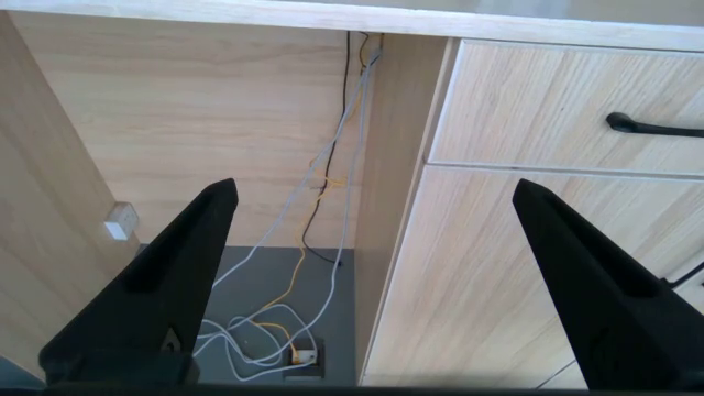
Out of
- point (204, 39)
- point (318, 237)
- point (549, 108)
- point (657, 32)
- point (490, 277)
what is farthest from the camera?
point (318, 237)

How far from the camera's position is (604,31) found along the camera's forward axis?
0.843 feet

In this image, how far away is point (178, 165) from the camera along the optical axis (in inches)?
42.63

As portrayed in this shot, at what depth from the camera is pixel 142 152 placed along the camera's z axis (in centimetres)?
104.9

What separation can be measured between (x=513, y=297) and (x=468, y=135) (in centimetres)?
33.1

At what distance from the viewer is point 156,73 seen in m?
0.874

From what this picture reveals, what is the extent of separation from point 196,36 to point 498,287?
0.803m

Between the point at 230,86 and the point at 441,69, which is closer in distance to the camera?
the point at 441,69

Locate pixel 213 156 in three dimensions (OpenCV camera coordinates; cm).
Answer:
(-40.7, -16.4, 106.0)

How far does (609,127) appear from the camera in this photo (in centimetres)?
32.0

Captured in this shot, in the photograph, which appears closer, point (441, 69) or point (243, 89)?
point (441, 69)

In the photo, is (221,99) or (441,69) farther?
(221,99)

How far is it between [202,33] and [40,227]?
0.614m

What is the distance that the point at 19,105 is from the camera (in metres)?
0.816

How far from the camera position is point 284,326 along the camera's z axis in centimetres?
118.0

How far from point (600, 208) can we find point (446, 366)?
0.527 metres

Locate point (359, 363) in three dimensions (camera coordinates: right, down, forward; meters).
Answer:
(0.011, 0.391, 0.971)

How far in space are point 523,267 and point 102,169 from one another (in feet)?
3.829

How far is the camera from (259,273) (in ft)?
4.222

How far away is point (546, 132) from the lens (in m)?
0.325

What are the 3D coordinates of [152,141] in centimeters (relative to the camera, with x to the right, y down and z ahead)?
(-56.4, -20.3, 101.9)

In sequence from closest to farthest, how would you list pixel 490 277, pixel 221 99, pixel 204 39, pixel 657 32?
pixel 657 32, pixel 490 277, pixel 204 39, pixel 221 99

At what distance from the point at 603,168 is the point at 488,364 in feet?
1.859
